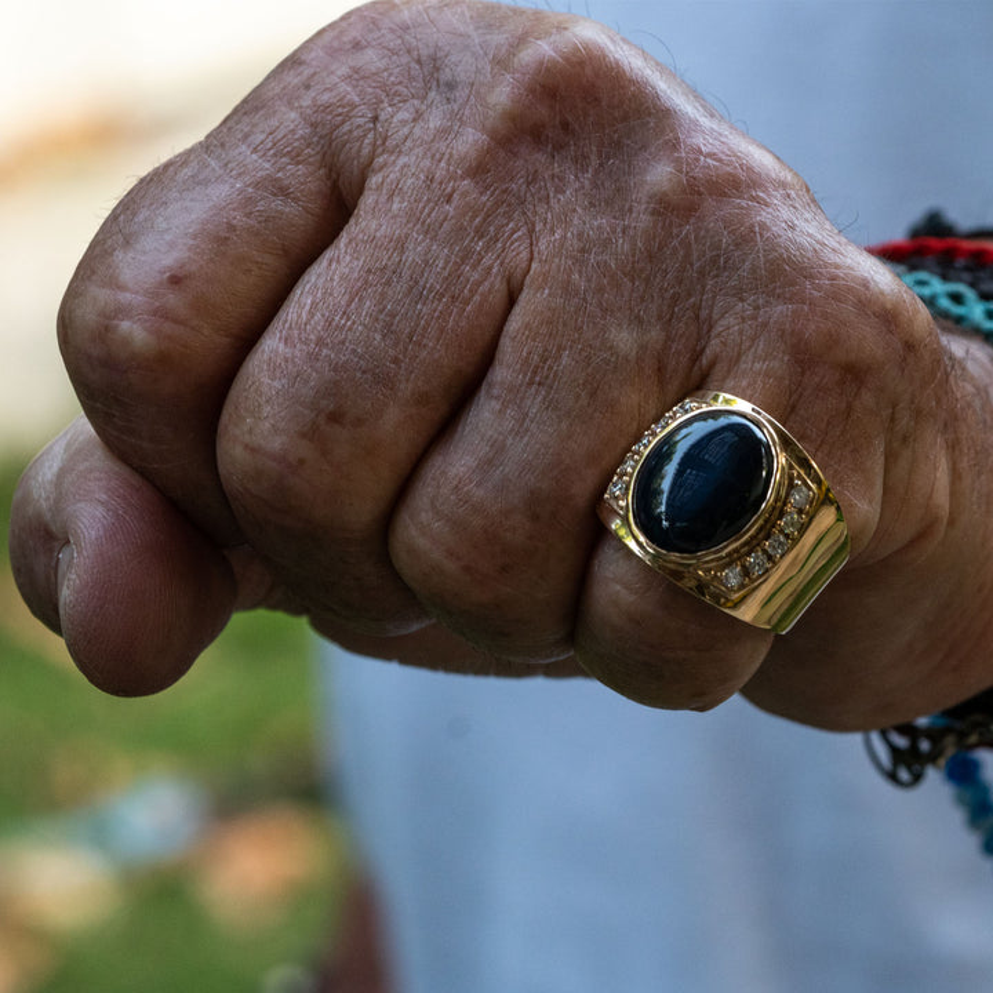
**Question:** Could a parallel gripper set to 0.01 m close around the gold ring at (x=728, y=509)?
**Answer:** no

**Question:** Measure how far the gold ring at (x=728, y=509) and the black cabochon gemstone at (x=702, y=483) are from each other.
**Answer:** approx. 0.004 m

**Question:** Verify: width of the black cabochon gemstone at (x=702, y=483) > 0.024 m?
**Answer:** no

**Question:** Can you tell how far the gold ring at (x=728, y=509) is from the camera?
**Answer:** approx. 0.205 m

